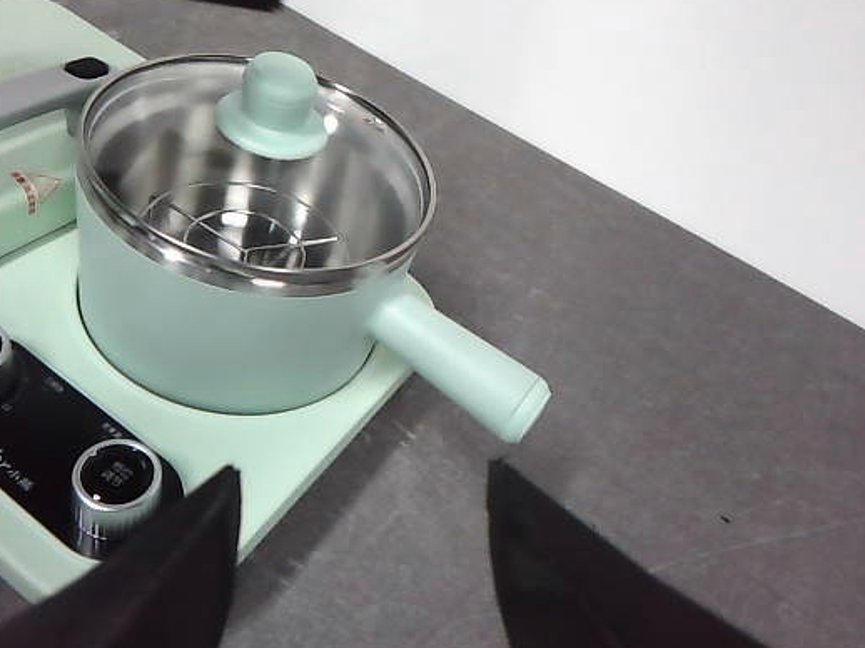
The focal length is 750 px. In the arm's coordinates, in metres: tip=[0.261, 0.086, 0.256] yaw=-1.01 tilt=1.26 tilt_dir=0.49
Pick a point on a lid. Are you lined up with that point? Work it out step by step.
Lid: at (242, 202)
Spot straight below the gripper: below the image
Error right in the image ≈ -0.037 m
Error up in the image ≈ 0.255 m
Image right, in the arm's axes = (cos(yaw), sin(yaw)) = (cos(-1.01), sin(-1.01)) = (0.532, -0.847)
Image up, in the arm's axes = (-sin(yaw), cos(yaw)) = (0.847, 0.532)
Move = error right * image right + error up * image up = -0.037 * (0.532, -0.847) + 0.255 * (0.847, 0.532) = (0.196, 0.167) m
Target = tip + move = (0.261, 0.086) + (0.196, 0.167) = (0.457, 0.253) m
Length of the move = sqrt(0.196^2 + 0.167^2) = 0.257 m
Lined up (within 0.02 m)? 0.257 >= 0.02, so no
